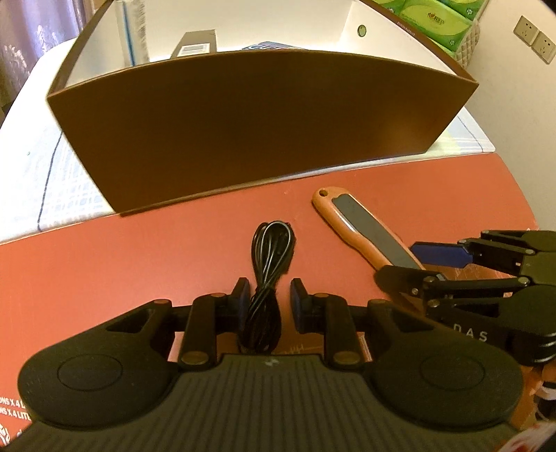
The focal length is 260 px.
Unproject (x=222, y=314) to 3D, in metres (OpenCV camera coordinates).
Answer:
(-0.020, 0.038, 0.100)

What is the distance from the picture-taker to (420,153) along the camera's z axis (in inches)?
10.58

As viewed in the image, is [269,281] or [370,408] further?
[269,281]

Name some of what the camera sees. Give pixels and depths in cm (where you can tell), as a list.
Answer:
- knife (358, 222): 19.2 cm
- dark barcoded carton (195, 45): 16.5 cm
- bundled black cable (267, 271)
- brown box (261, 121): 15.0 cm
- tube (136, 31): 13.1 cm

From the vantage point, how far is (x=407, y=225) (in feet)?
0.725

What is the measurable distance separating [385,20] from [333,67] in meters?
0.247

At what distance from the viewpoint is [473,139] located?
0.323 m

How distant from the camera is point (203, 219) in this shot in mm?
194

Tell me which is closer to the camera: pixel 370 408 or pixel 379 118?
pixel 370 408

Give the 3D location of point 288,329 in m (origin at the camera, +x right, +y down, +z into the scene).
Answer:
(0.011, 0.073, 0.164)

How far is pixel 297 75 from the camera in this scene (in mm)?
123

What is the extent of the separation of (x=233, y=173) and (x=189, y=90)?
8.6 cm

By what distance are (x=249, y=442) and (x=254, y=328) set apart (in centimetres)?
10.9

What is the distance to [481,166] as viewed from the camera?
296mm

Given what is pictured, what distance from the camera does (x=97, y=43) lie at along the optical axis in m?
0.143

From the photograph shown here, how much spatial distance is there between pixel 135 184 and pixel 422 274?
20.0 centimetres

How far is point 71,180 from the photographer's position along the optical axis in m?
0.185

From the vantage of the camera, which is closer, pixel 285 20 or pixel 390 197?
pixel 390 197
